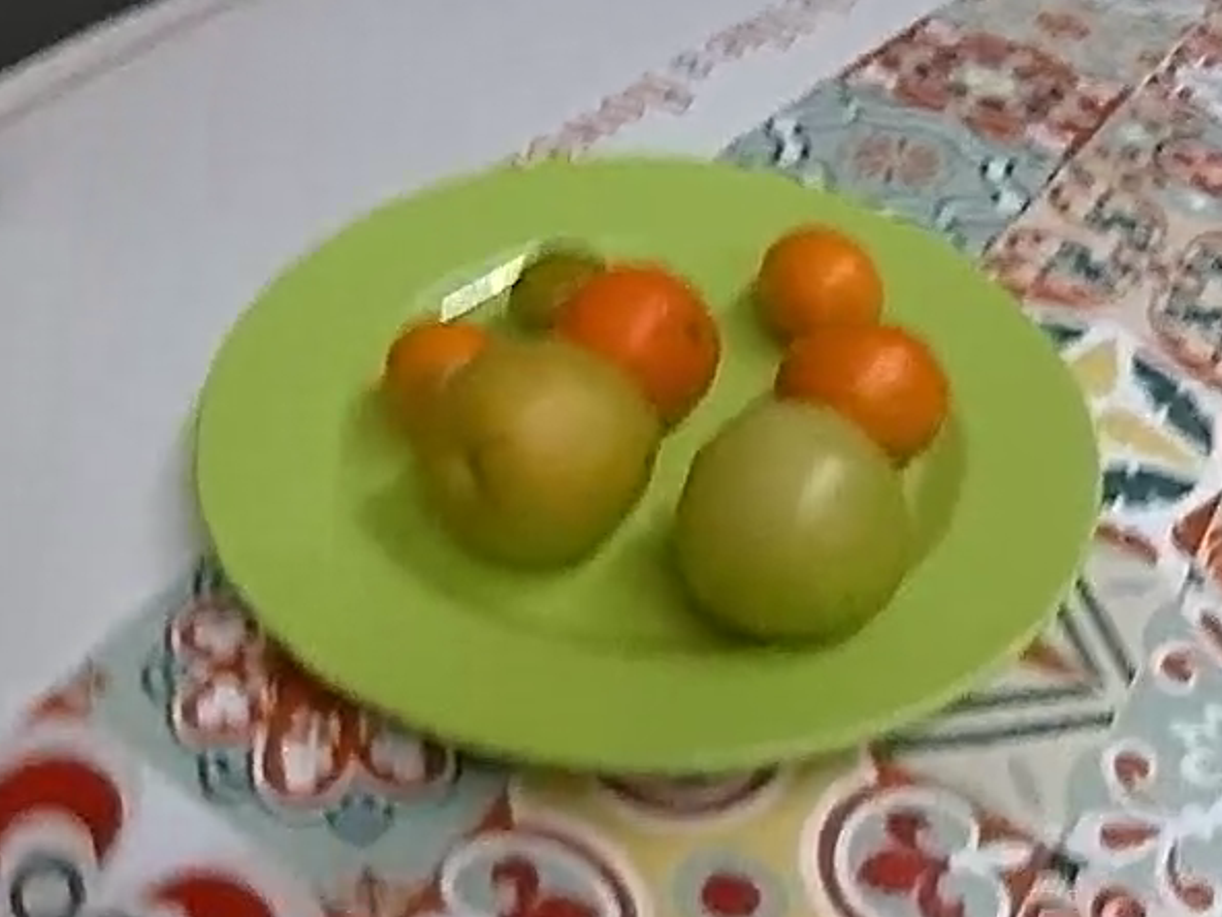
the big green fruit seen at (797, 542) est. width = 4.8 cm
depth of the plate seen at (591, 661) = 25.8 cm
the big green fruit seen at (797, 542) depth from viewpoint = 24.7 cm
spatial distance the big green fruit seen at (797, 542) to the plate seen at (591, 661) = 4.8 cm
